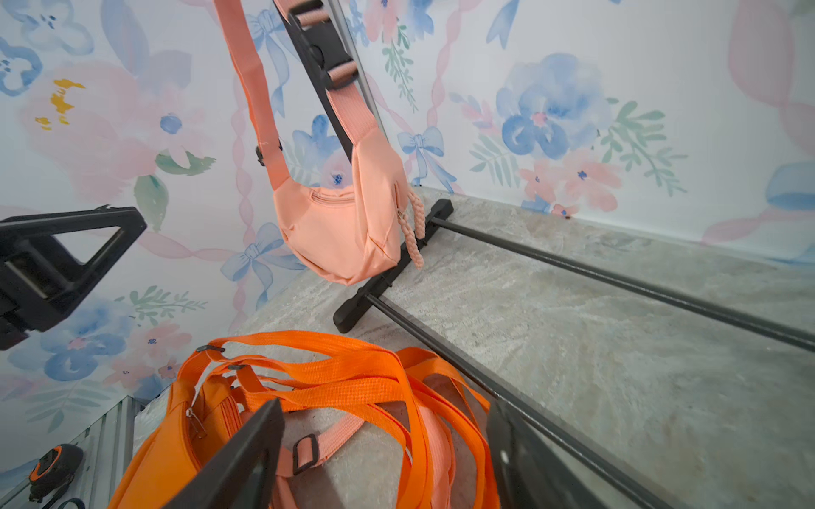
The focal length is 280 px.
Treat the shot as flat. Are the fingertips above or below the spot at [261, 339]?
Below.
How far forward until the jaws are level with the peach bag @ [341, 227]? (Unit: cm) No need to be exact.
33 cm.
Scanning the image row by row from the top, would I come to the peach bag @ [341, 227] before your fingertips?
Yes.
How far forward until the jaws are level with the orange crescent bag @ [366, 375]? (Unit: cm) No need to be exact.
17 cm.
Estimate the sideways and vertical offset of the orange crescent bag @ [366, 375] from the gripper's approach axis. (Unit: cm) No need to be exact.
Left 3 cm, then down 17 cm.
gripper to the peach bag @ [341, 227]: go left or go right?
Left.
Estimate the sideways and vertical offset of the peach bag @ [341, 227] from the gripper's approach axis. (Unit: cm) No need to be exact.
Left 7 cm, then down 6 cm.
